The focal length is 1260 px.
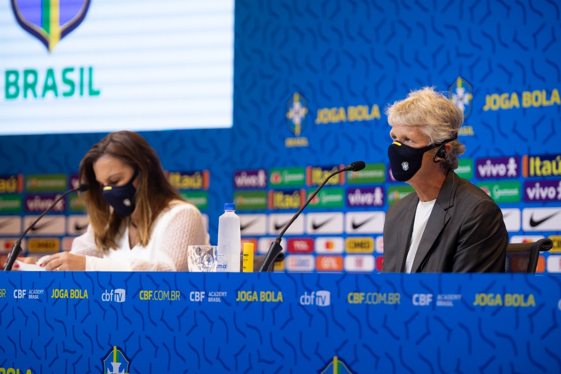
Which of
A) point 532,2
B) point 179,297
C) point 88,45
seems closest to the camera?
point 179,297

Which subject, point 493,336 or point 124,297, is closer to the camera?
point 493,336

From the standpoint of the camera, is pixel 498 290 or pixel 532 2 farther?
pixel 532 2

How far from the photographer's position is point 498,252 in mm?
4500

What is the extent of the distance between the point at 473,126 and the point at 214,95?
2.20m

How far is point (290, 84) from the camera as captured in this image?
377 inches

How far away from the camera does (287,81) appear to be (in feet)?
31.5

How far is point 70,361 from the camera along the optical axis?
12.1 ft

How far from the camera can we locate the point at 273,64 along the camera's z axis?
382 inches

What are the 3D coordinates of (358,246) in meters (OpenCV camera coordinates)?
(0.56, 0.43, 9.05)

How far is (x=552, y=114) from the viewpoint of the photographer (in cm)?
818

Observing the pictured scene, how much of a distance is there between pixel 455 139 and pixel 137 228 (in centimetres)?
169

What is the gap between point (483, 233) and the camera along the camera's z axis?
4465mm

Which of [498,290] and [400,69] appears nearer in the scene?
[498,290]

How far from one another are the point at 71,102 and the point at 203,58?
1289 millimetres

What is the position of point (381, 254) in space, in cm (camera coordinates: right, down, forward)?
(72, 48, 894)

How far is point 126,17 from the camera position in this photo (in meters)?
10.2

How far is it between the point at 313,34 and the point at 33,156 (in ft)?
9.21

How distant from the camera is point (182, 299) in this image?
139 inches

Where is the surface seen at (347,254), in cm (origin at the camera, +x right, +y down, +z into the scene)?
(48, 48, 909)

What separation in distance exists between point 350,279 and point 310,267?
6.09 m

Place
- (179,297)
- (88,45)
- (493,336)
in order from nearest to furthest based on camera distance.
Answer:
(493,336), (179,297), (88,45)

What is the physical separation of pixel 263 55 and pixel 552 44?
2.45 m
